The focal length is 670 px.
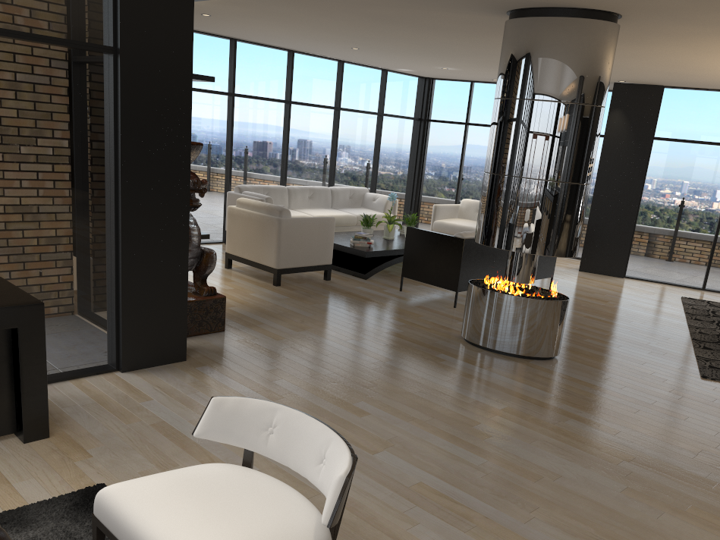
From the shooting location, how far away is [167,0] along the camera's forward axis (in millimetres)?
4245

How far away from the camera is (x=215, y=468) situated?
248 cm

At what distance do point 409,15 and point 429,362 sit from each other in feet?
10.1

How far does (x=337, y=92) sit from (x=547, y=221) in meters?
6.11

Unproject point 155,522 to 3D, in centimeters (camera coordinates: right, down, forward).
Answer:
(-66, 81, 211)

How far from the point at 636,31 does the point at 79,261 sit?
4.75 metres

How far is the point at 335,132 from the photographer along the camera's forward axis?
35.5 feet

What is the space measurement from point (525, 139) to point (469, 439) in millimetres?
2563

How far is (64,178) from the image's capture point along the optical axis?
4.10m

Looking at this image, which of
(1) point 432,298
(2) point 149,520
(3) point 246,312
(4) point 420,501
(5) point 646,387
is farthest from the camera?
(1) point 432,298

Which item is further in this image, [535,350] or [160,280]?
[535,350]

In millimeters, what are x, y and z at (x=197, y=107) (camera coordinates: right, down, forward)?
(-2134, -2128, 9067)

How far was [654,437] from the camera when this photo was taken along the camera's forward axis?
424 centimetres

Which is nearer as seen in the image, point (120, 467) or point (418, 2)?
point (120, 467)

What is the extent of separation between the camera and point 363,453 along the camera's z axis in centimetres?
364

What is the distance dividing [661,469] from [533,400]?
1057 mm

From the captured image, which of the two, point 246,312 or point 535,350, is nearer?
point 535,350

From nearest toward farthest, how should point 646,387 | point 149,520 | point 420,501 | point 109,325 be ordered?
1. point 149,520
2. point 420,501
3. point 109,325
4. point 646,387

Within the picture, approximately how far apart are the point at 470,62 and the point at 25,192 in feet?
21.7

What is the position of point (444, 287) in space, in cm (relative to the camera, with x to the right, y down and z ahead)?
(92, 19, 725)

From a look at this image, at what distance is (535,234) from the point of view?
5.42m

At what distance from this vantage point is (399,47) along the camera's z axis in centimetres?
836

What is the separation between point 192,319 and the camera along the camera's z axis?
5356 millimetres
